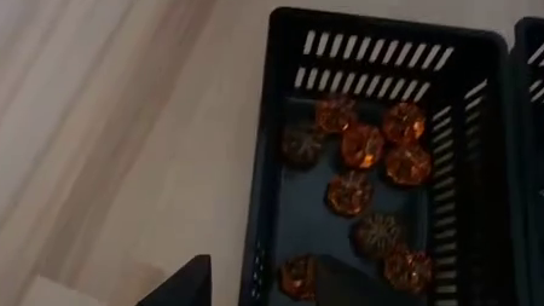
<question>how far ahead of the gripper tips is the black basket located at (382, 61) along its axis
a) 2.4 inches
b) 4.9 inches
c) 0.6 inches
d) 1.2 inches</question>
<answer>b)</answer>
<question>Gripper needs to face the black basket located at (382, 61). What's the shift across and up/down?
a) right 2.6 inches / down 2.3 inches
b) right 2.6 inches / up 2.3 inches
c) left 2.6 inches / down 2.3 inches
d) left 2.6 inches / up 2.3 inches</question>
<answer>b)</answer>
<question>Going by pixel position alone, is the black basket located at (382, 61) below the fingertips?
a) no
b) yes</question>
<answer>a)</answer>
